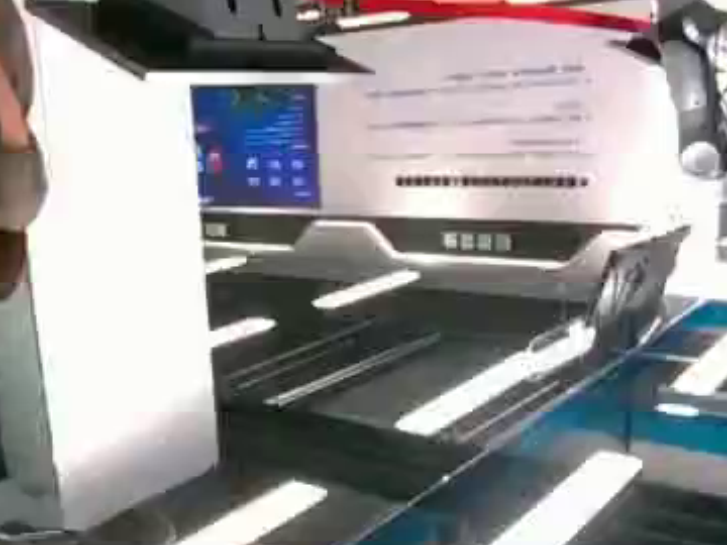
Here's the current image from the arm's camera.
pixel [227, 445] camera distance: 4.23 m
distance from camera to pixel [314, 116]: 7.06 m
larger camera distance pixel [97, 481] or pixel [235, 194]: pixel [235, 194]
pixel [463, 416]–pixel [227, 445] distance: 1.17 m
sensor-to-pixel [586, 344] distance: 4.89 m
